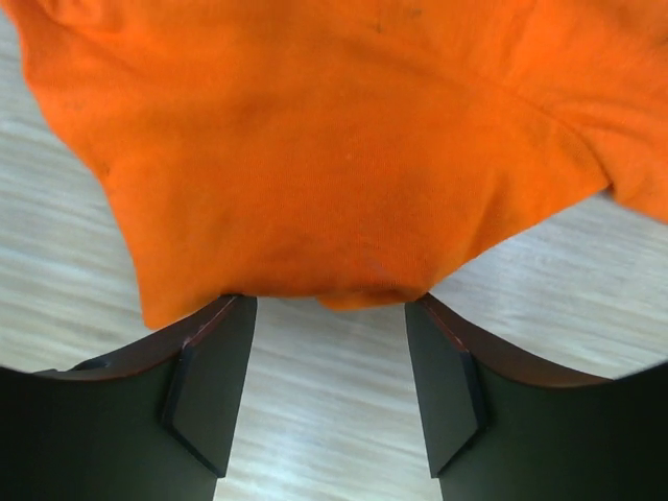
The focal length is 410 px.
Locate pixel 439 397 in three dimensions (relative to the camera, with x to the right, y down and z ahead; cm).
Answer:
(2.6, 3.6, 10.0)

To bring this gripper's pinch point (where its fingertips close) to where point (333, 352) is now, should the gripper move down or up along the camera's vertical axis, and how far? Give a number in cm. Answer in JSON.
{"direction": "down", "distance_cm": 2.2}

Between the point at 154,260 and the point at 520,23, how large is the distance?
0.144m

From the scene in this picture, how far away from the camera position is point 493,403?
0.067m

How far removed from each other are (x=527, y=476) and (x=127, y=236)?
0.140 metres

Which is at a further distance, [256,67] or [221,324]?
[256,67]

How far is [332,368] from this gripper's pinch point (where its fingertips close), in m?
0.032

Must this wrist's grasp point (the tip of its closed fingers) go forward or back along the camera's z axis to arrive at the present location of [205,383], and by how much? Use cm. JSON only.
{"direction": "back", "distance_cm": 5.6}

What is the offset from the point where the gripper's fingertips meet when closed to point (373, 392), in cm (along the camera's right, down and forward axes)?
(1.8, 4.0, 1.5)

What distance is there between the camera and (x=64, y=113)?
0.131m

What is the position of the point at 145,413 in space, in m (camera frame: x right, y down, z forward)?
(-0.030, 0.026, 0.065)

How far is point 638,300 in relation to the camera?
0.479ft

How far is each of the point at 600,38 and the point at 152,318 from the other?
177mm

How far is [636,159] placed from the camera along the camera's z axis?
0.130 m

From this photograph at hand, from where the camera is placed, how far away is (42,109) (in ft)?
0.425

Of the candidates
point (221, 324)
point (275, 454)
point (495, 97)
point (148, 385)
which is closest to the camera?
point (148, 385)

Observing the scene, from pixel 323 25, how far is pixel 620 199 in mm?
113

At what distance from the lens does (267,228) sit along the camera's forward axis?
14.1 cm

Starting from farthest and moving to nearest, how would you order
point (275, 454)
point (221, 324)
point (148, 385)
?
point (275, 454)
point (221, 324)
point (148, 385)

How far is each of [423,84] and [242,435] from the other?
6.13 inches

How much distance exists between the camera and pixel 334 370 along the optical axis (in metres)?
0.162

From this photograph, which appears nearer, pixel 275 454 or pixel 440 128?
pixel 440 128

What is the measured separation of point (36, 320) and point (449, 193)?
17.0 cm

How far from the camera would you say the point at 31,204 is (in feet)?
0.500

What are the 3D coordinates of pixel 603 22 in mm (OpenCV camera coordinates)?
(81, -69, 122)

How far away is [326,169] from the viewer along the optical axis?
0.138m

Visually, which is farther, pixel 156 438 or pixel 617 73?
pixel 617 73
